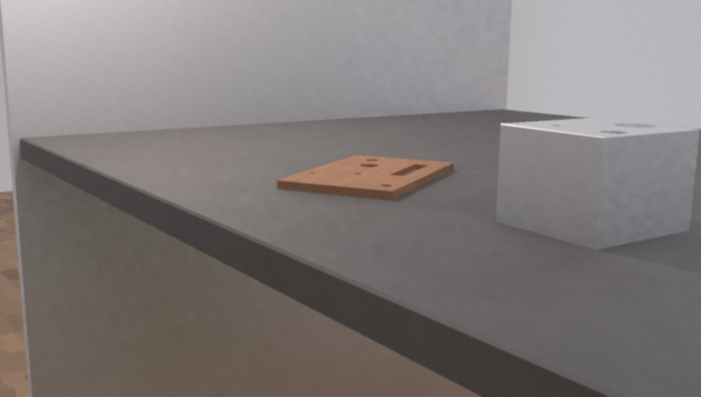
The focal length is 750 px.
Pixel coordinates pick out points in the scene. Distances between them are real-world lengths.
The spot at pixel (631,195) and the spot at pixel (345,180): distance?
about 26 cm
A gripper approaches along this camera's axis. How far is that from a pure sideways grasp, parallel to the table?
about 12 deg
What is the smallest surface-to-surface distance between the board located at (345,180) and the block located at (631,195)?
about 10 cm
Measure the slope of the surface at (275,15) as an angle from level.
about 90 deg
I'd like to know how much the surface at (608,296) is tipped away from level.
about 0 deg
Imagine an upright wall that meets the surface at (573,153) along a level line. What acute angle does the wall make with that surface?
about 0 deg
